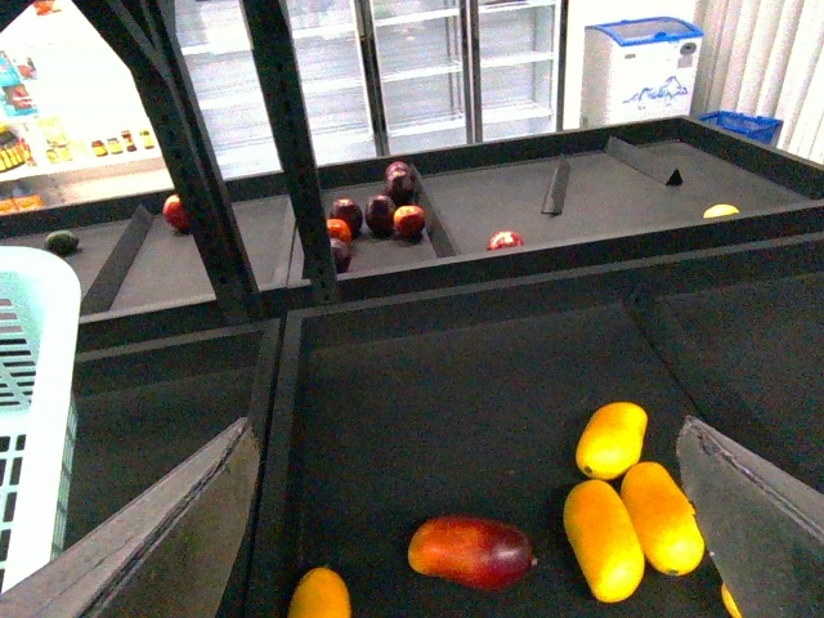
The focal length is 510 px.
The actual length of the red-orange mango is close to 121 millimeters.
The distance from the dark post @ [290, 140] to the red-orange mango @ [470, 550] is 580 millimeters.
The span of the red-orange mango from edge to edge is 65 millimeters.
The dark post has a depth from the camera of 730 millimeters.
